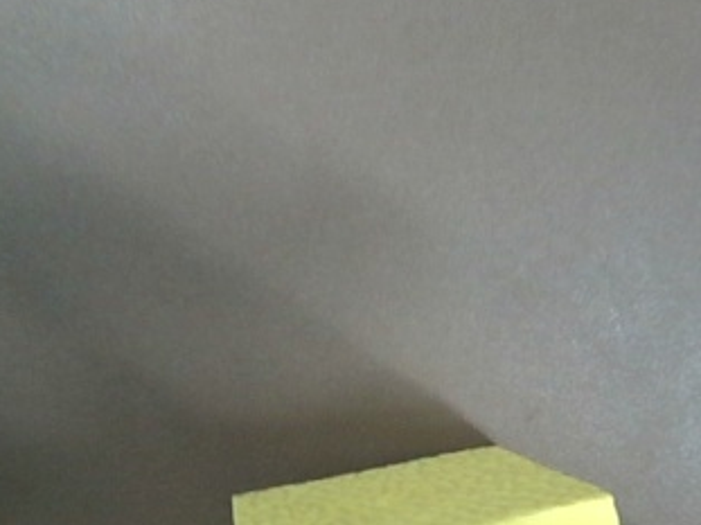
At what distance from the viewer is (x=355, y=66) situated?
0.639 ft

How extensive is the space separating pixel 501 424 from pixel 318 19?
0.324ft

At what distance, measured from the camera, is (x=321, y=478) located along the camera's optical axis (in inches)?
7.63

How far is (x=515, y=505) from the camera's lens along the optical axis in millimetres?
143

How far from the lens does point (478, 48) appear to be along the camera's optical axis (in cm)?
19.4

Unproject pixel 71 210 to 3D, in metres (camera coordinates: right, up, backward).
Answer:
(-0.062, 0.011, -0.197)

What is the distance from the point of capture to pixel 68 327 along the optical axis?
0.644 ft

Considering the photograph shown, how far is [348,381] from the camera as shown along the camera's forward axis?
19.4cm

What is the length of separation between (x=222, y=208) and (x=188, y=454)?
55 millimetres

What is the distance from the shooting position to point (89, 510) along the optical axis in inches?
7.70

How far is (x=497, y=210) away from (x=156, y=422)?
89mm

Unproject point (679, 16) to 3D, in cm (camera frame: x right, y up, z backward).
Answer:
(7.3, 5.4, -19.2)

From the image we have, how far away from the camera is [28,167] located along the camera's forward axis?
197mm

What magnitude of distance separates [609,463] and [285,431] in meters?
0.073

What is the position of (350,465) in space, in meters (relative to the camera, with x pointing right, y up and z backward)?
(0.000, -0.045, -0.194)

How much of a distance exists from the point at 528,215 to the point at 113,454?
0.350ft

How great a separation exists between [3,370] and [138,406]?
1.23 inches

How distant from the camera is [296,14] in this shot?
19.6 cm
